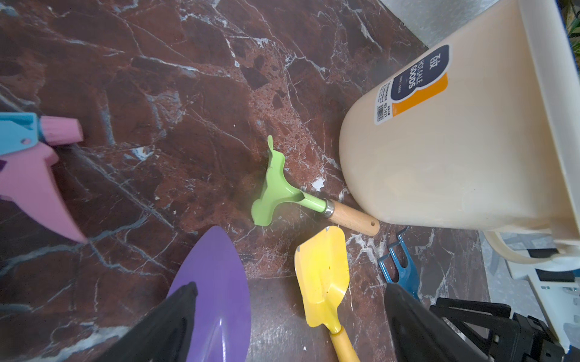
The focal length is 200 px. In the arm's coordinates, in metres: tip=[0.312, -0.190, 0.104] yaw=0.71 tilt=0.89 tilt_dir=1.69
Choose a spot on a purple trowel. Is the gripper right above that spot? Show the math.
Purple trowel: at (212, 267)
Where the gripper would land: (229, 268)
Error right in the image ≈ -0.014 m
Error up in the image ≈ 0.003 m
Image right, in the arm's axes = (cos(yaw), sin(yaw)) = (cos(0.71), sin(0.71)) = (0.758, 0.652)
Image up, in the arm's axes = (-sin(yaw), cos(yaw)) = (-0.652, 0.758)
Move = error right × image right + error up × image up = -0.014 × (0.758, 0.652) + 0.003 × (-0.652, 0.758) = (-0.013, -0.007) m
New position = tip + move = (0.312, -0.190) + (-0.013, -0.007) = (0.299, -0.197) m
Distance to move = √((-0.013)² + (-0.007)²) = 0.015 m
Lined up (within 0.02 m)? 0.015 < 0.02, so yes
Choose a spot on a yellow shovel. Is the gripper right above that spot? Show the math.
Yellow shovel: at (321, 261)
Where the gripper would land: (229, 268)
Error right in the image ≈ 0.097 m
Error up in the image ≈ -0.002 m
Image right, in the arm's axes = (cos(yaw), sin(yaw)) = (cos(0.71), sin(0.71)) = (0.758, 0.652)
Image up, in the arm's axes = (-sin(yaw), cos(yaw)) = (-0.652, 0.758)
Move = error right × image right + error up × image up = 0.097 × (0.758, 0.652) + (-0.002) × (-0.652, 0.758) = (0.075, 0.062) m
New position = tip + move = (0.312, -0.190) + (0.075, 0.062) = (0.387, -0.128) m
Distance to move = √(0.075² + 0.062²) = 0.097 m
Lined up (within 0.02 m)? 0.097 ≥ 0.02, so no
